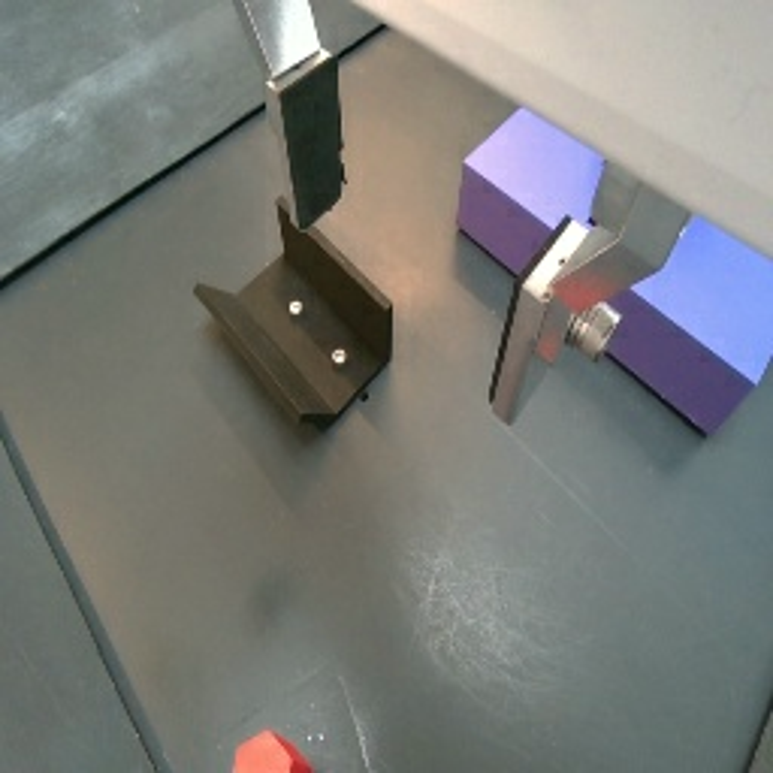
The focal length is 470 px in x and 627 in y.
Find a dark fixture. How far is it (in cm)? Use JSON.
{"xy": [297, 330], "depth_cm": 36.3}
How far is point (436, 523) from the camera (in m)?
0.305
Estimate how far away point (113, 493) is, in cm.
31.4
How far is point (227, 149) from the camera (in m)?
0.466
